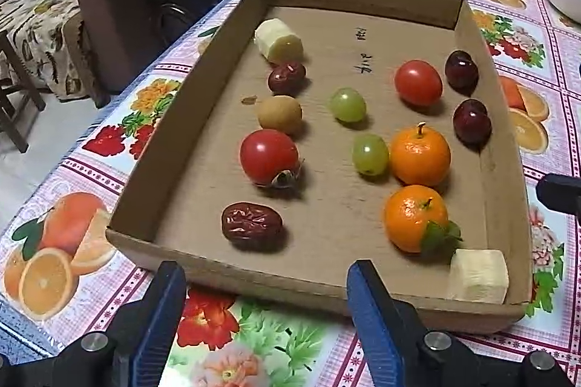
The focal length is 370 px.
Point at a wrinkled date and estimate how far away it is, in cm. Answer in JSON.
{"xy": [252, 225], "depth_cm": 18.6}
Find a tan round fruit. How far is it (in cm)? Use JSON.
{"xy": [280, 115], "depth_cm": 23.0}
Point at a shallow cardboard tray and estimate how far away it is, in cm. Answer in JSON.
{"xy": [187, 115], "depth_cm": 24.1}
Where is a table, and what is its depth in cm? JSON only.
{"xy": [260, 375], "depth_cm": 15.5}
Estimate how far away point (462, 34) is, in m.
0.294
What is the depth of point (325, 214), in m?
0.205
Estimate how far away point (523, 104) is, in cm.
25.1
